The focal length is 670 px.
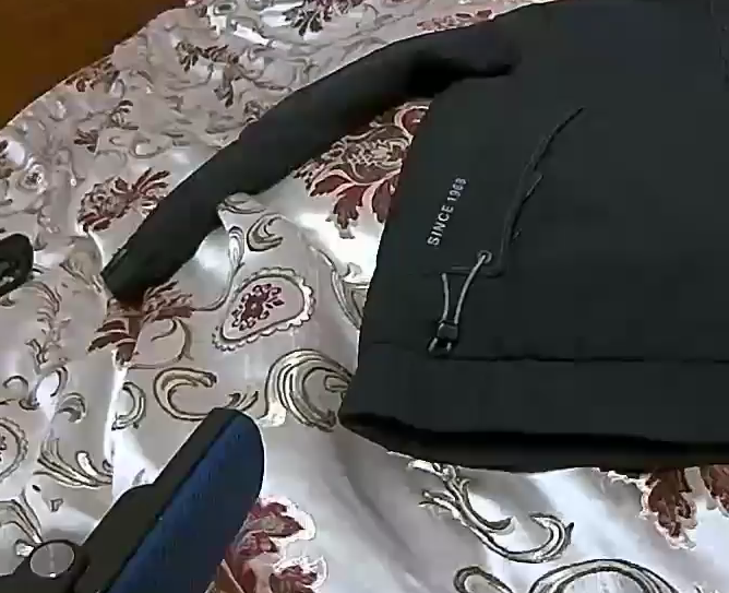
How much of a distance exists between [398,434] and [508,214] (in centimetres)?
13.7

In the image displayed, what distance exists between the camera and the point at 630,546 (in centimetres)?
27.0

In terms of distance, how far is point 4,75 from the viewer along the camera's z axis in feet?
3.53

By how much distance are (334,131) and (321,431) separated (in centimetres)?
29.2

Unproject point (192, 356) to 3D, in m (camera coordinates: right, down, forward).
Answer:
(-0.103, 0.036, 0.389)

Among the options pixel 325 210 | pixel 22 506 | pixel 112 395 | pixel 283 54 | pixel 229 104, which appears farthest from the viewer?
pixel 283 54

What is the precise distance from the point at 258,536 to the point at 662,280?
9.20 inches

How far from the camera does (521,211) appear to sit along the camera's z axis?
372 millimetres

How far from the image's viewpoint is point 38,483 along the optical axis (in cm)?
38.2

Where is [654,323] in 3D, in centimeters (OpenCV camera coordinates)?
(13.9, 1.5, 30.4)

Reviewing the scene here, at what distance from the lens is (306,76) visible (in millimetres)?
1025

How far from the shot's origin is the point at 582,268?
335mm

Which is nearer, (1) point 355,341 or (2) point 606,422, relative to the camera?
(2) point 606,422

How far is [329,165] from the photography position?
52.0 centimetres

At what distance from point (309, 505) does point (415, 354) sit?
93 millimetres

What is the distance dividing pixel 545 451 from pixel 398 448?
0.237 ft

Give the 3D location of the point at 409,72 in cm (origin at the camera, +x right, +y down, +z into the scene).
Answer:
(3.4, -19.0, 55.6)

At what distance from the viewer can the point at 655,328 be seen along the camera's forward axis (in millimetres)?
302

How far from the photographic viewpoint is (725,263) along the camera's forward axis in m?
0.31

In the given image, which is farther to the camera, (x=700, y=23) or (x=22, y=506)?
(x=700, y=23)

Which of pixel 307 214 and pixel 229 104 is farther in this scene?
pixel 229 104

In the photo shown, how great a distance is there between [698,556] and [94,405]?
363mm

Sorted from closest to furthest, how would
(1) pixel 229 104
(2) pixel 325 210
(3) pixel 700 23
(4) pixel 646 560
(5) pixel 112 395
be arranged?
(4) pixel 646 560
(5) pixel 112 395
(2) pixel 325 210
(3) pixel 700 23
(1) pixel 229 104
